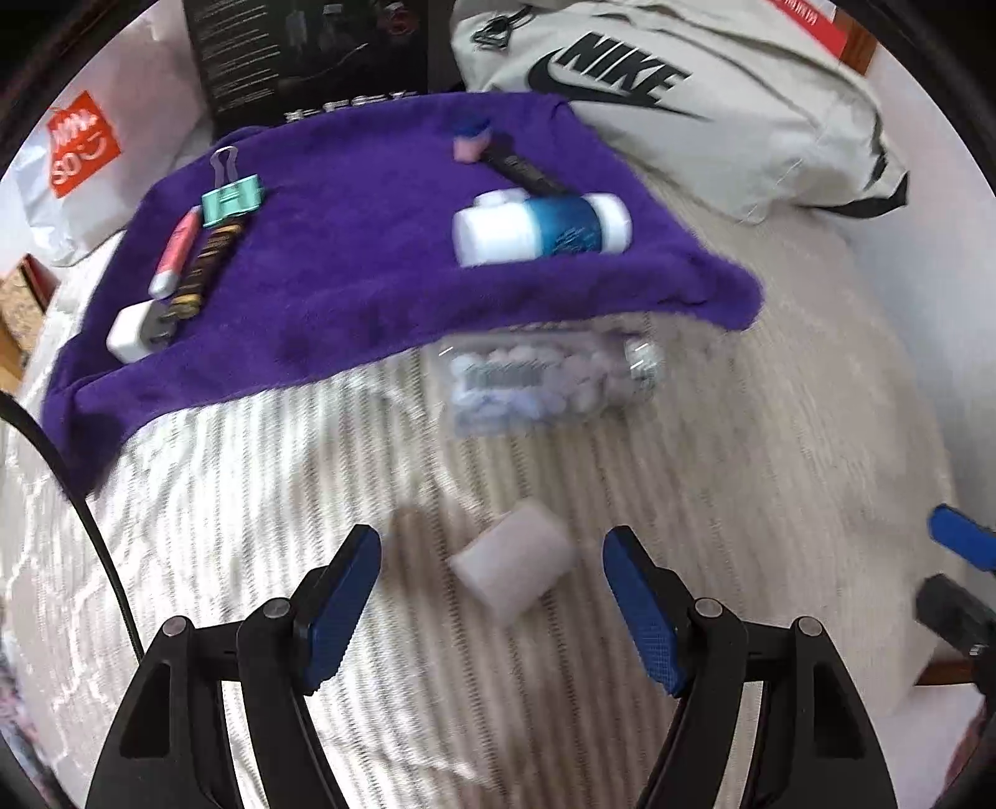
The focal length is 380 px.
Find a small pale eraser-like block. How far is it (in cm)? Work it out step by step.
Location: (511, 572)
Endpoints: (491, 525), (545, 593)
Apparent span = √((545 - 491)² + (593 - 525)²) = 87 px
Real span ≈ 2.7 cm
Depth = focal length · real span / apparent span = 380 · 2.7 / 87 = 11.8 cm
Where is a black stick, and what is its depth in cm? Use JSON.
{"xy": [523, 174], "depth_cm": 19.3}
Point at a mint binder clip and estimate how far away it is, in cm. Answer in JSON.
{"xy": [233, 198], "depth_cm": 17.3}
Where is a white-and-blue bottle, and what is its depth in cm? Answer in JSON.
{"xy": [541, 229], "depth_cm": 14.4}
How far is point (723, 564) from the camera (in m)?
0.136
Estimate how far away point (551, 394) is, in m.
0.130
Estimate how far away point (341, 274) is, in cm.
16.9
